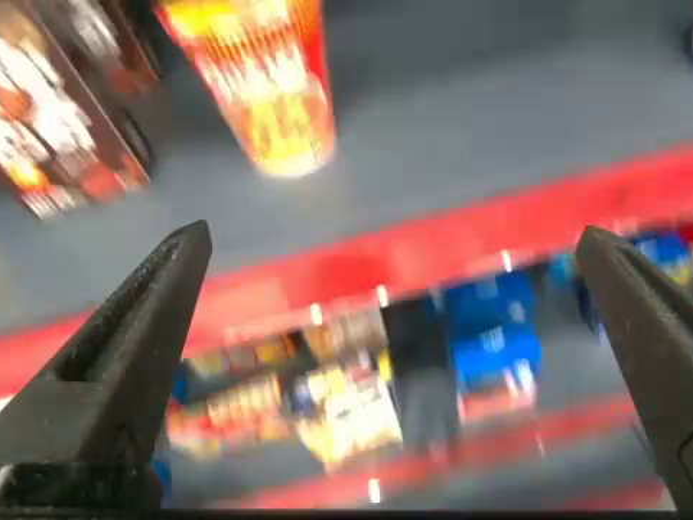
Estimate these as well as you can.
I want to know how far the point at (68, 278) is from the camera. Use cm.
About 29.7 cm
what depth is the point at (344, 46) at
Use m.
About 0.403 m
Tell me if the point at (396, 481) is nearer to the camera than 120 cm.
Yes
